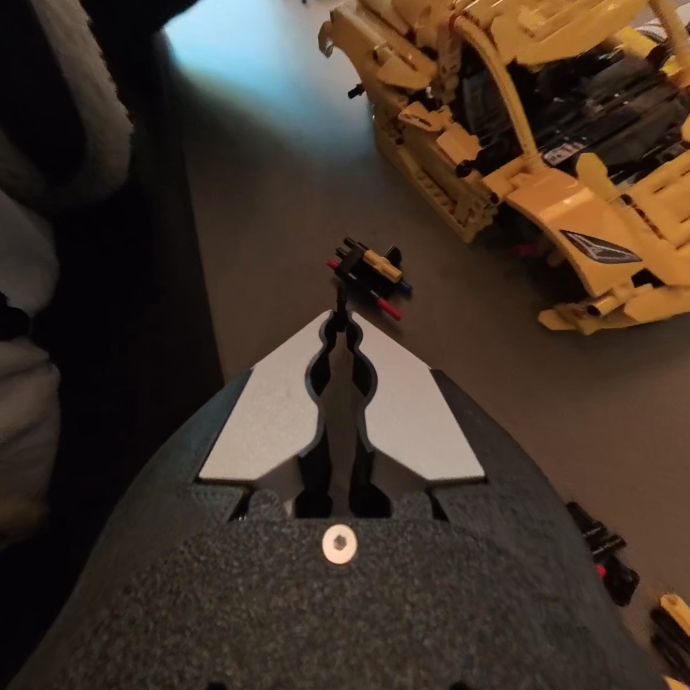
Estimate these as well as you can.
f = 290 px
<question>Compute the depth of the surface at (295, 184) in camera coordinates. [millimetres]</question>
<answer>205 millimetres</answer>
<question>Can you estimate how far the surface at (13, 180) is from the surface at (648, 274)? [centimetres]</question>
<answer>31.5 centimetres</answer>
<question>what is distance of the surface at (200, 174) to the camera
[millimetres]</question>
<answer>221 millimetres</answer>
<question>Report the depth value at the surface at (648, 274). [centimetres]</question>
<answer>12.1 centimetres</answer>
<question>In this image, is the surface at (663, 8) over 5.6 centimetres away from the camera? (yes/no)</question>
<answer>Yes</answer>
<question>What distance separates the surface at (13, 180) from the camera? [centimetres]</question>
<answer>15.7 centimetres</answer>
